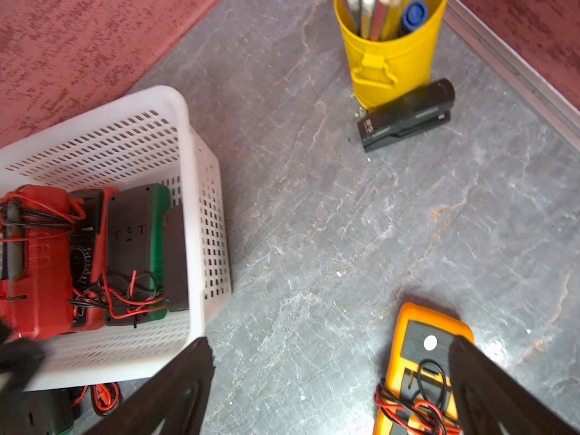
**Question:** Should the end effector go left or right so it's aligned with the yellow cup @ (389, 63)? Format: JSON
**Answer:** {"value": "right"}

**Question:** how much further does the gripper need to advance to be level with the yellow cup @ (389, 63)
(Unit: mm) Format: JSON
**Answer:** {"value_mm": 180}

